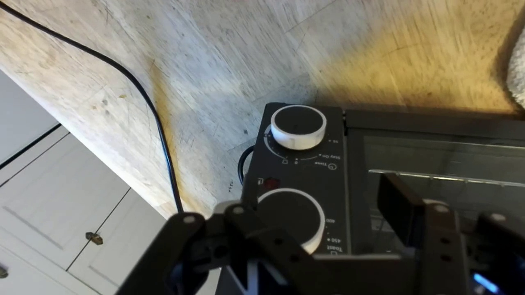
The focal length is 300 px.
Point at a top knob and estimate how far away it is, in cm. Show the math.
Pixel: (297, 120)
Opposite edges: (271, 127), (325, 127)
Span in pixels = 325 - 271 = 54 px
Actual span ≈ 4.0 cm
Depth = focal length × actual span / span in pixels = 300 × 4.0 / 54 = 22.2 cm
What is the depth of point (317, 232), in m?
0.162
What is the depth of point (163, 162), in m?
0.384
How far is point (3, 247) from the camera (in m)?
0.986
